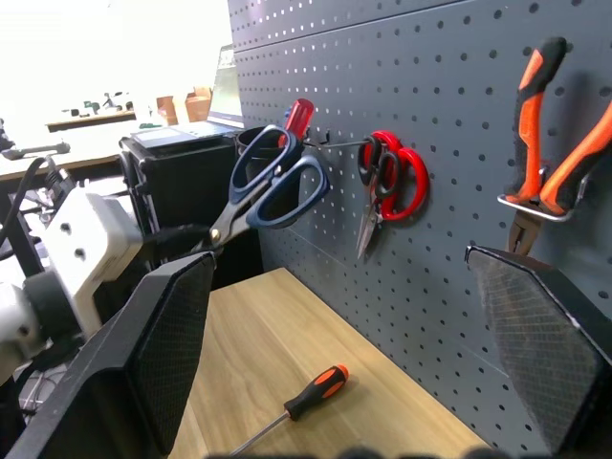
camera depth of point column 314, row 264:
0.592 m
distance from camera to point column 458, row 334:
0.350 m
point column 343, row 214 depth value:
0.464 m
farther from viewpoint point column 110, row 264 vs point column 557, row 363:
point column 110, row 264
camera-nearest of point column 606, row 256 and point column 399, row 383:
point column 606, row 256
